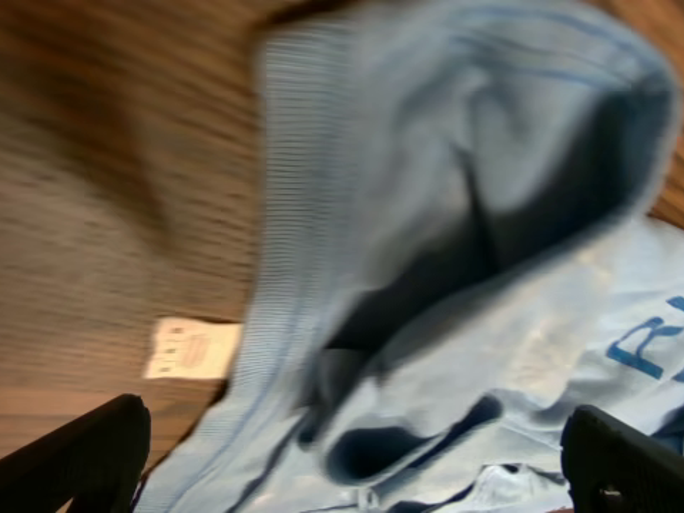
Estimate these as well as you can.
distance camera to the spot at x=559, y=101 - 0.091 m
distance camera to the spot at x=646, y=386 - 0.199 m
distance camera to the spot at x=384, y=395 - 0.129 m
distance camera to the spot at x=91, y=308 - 0.117 m
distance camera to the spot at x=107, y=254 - 0.108 m
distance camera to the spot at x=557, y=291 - 0.120 m
